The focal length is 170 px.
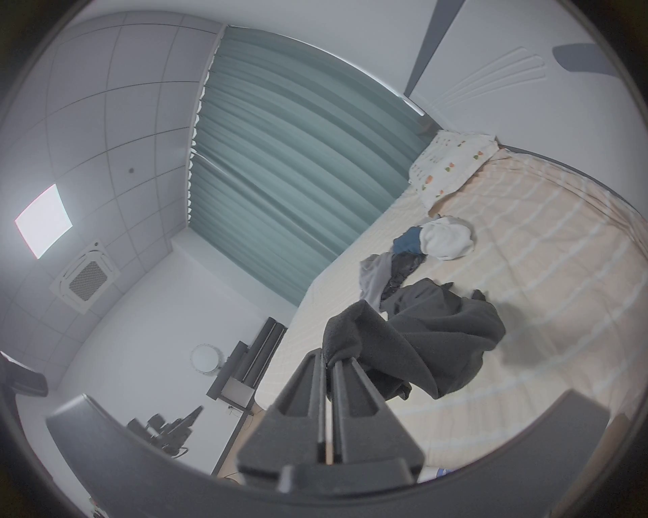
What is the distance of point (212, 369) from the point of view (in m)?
2.27

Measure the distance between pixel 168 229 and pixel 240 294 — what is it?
1780 mm

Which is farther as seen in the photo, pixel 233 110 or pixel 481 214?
pixel 233 110

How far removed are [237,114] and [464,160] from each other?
6.945 feet

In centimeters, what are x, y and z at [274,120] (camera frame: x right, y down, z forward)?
(-48.4, -137.8, 141.8)

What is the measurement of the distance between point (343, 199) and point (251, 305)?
7.870 feet

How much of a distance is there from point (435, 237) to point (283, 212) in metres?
1.91

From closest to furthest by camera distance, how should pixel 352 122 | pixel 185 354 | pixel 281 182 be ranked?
pixel 352 122, pixel 281 182, pixel 185 354

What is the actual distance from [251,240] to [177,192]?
1.50 m

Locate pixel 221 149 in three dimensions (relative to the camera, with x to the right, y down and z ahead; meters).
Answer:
(-1.261, -1.361, 1.755)

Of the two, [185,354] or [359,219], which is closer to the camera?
[359,219]

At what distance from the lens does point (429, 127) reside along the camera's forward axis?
0.94 m

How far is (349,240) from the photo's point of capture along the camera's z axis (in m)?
2.04

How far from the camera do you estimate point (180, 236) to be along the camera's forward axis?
2.77 meters

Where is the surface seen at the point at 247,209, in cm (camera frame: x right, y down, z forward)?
(-103.9, -68.3, 223.5)

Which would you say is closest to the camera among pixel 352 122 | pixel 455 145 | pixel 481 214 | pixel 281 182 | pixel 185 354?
pixel 481 214

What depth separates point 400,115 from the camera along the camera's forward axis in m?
1.12

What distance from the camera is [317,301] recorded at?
1.44 metres

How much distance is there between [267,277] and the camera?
10.027 ft

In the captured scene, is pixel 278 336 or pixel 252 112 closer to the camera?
pixel 252 112

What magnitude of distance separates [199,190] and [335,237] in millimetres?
2258

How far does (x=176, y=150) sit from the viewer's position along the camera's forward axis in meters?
1.65

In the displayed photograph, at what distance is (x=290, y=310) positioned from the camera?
3.26 metres
